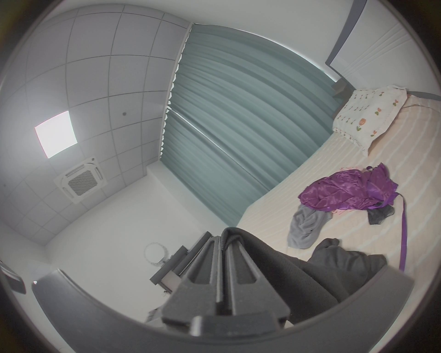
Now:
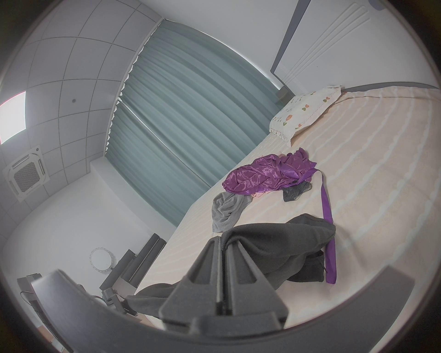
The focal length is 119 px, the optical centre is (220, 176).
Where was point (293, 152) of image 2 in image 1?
[373, 166]
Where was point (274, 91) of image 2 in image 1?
[330, 83]
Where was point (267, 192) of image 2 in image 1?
[349, 210]
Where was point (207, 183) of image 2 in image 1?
[265, 185]
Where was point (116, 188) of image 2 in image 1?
[172, 188]
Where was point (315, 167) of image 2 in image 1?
[397, 190]
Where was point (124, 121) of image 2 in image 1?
[176, 128]
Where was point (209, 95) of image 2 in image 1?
[261, 93]
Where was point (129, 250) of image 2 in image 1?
[182, 246]
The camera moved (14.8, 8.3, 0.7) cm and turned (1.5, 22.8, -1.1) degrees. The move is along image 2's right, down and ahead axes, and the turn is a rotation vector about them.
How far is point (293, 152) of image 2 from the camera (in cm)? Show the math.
In image 1: (373, 166)
Lens distortion: too large to triangulate
Depth ≈ 49.8 cm
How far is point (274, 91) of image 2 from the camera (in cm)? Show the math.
In image 1: (330, 83)
Lens distortion: too large to triangulate
Depth ≈ 120.5 cm
